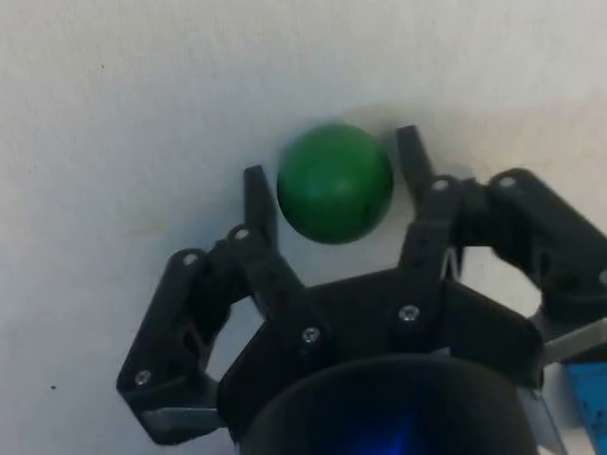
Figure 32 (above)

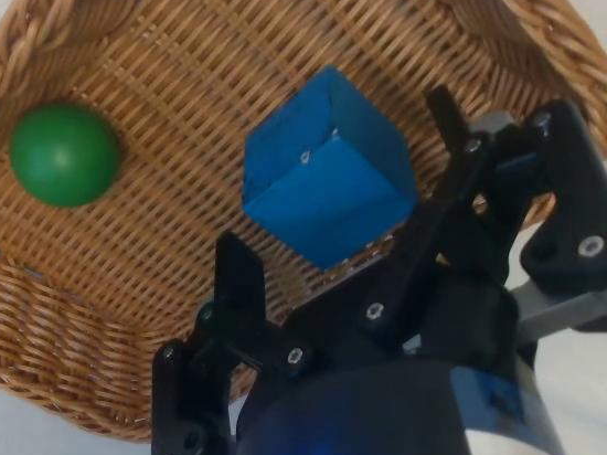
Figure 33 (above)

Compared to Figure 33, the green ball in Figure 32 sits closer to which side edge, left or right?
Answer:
right
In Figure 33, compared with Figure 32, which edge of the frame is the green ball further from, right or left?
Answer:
right
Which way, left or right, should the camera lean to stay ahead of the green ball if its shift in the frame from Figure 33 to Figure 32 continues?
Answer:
right
